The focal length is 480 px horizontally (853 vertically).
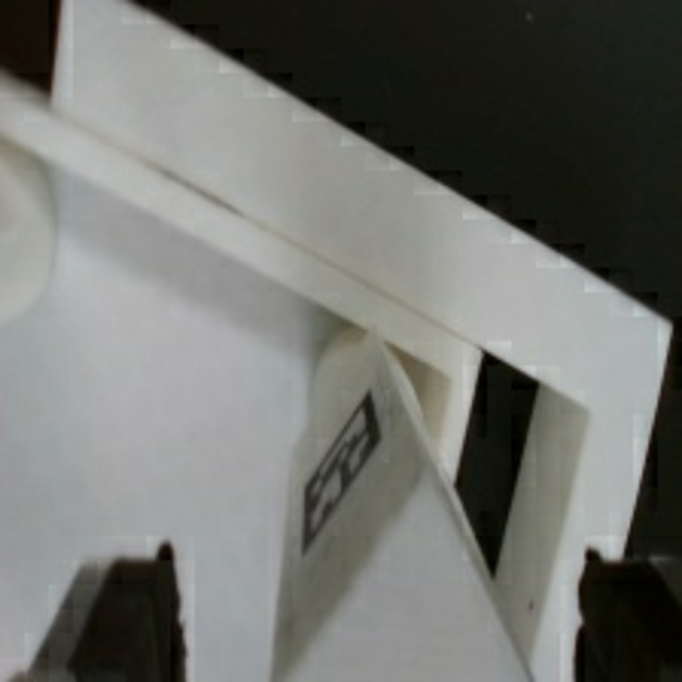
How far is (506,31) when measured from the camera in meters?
0.15

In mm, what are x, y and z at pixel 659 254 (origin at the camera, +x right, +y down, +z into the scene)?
(108, -16, 167)

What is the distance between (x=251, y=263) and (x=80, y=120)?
4.5 centimetres

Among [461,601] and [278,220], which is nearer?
[461,601]

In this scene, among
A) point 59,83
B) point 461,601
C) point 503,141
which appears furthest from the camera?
point 503,141

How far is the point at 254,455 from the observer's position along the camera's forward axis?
15.9 cm

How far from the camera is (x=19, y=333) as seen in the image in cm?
14.7

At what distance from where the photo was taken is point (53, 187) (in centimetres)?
14.2

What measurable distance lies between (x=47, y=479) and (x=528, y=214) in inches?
6.44

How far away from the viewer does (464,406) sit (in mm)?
133

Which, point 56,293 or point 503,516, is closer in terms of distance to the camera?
point 56,293

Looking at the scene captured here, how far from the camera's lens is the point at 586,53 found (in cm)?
15.7

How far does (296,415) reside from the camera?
0.16 metres

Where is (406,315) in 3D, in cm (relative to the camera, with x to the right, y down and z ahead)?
(1.7, -0.3, 13.1)

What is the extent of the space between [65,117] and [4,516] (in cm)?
8.2

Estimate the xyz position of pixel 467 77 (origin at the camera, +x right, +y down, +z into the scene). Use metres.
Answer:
(0.039, -0.047, 0.155)

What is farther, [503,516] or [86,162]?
[503,516]

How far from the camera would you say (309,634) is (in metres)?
0.07

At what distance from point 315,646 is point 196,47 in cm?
8.8

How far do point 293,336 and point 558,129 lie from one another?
9.5cm

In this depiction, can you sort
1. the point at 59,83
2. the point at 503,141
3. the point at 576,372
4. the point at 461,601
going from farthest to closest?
1. the point at 503,141
2. the point at 576,372
3. the point at 59,83
4. the point at 461,601

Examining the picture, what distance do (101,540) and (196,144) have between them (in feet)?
0.28

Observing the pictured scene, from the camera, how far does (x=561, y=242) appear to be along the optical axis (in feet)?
0.54
